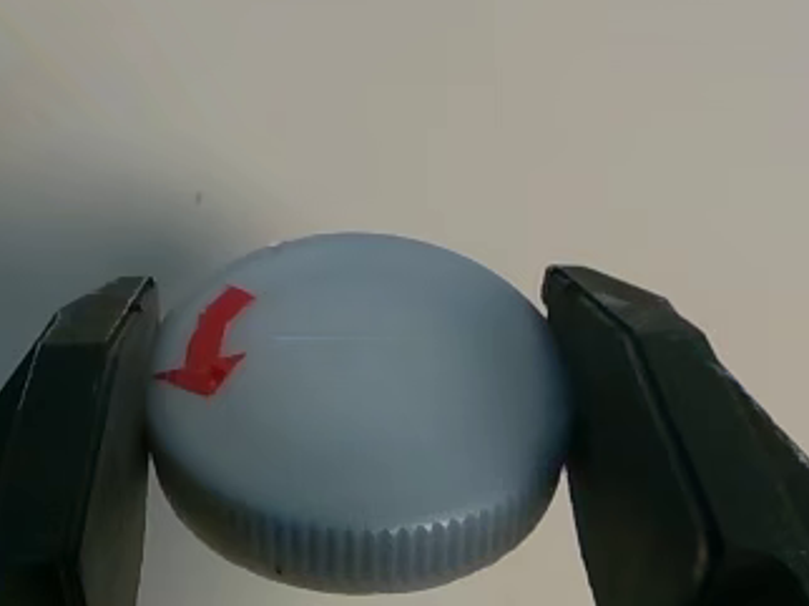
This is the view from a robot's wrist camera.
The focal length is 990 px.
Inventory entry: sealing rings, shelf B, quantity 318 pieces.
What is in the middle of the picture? It is a round, grey-blue cap with a ridged edge.
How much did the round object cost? I can't tell its price from the photo.
Is the grey cap seen at (360, 441) small enough across to fit a 8.9 centimetres opening? (yes/no) Yes.
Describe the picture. Two dark gripper jaws are on either side of a round grey-blue cap with a red arrow on it, against a plain beige surface.
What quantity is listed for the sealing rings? 318 pieces
